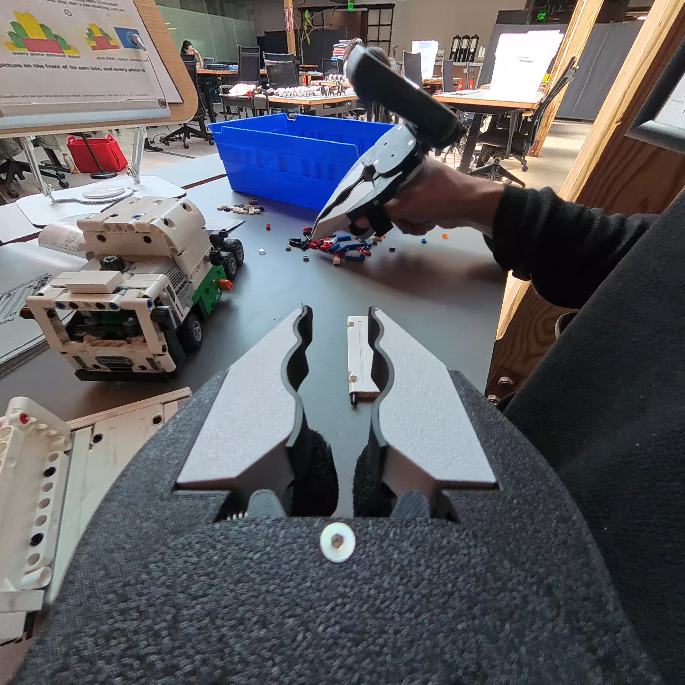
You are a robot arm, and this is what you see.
1. Estimate how far from the lens the spot at pixel x=381, y=152 is. Answer in cm. Answer in a sentence.
The spot at pixel x=381, y=152 has a depth from the camera of 31 centimetres.
2. Between the spot at pixel x=423, y=258 and the spot at pixel x=155, y=405, which is nearer the lens? Answer in a sentence.
Between the spot at pixel x=155, y=405 and the spot at pixel x=423, y=258, the one closer to the camera is the spot at pixel x=155, y=405.
3. From where this photo was taken, how far away is the spot at pixel x=524, y=545? Answer in cm. Answer in a sentence.
The range from the camera to the spot at pixel x=524, y=545 is 5 centimetres.
4. Compare the spot at pixel x=446, y=679 with the spot at pixel x=198, y=287: which one is closer to the camera? Answer in a sentence.
In the comparison between the spot at pixel x=446, y=679 and the spot at pixel x=198, y=287, the closer to the camera is the spot at pixel x=446, y=679.
5. i need the depth for the spot at pixel x=352, y=292
Answer in cm. Answer in a sentence.
The range from the camera to the spot at pixel x=352, y=292 is 32 centimetres.
